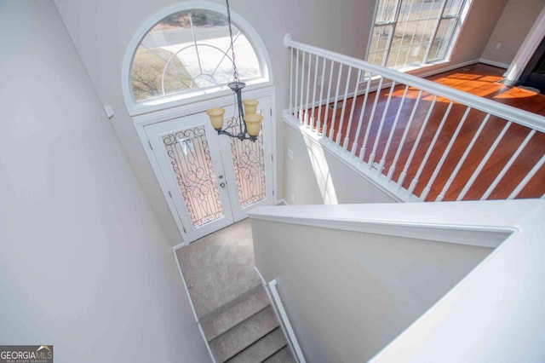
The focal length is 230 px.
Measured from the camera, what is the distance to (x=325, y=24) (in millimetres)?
3088

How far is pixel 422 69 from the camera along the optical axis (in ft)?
14.3

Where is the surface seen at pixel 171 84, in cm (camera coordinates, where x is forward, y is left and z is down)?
(270, 119, -114)

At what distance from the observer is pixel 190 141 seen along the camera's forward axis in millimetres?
3057

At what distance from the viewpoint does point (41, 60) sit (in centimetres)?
111

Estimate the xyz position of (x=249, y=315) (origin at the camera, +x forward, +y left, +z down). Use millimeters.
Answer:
(3141, 322, 1845)

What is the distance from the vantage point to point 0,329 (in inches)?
16.8

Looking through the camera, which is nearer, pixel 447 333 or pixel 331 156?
pixel 447 333

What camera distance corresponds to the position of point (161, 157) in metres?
2.93

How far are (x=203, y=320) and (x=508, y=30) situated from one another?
754 centimetres

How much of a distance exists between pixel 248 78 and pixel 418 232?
2940 mm

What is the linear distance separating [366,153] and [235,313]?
2.72 m

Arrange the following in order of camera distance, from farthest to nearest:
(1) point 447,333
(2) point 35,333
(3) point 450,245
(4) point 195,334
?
(4) point 195,334 > (3) point 450,245 > (2) point 35,333 > (1) point 447,333

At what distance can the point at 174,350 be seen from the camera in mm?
1396

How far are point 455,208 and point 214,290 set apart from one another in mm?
3268

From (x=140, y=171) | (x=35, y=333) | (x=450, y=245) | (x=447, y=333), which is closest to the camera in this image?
(x=447, y=333)

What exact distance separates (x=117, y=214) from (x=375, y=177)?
2129 millimetres

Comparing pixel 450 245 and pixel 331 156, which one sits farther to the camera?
pixel 331 156

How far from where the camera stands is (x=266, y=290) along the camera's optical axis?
3121 mm

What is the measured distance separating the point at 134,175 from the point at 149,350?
212cm

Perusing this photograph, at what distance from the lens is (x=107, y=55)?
2184 millimetres

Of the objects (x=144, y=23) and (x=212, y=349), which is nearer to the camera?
(x=144, y=23)

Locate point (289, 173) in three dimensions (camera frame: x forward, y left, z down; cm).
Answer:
(400, -29, -14)
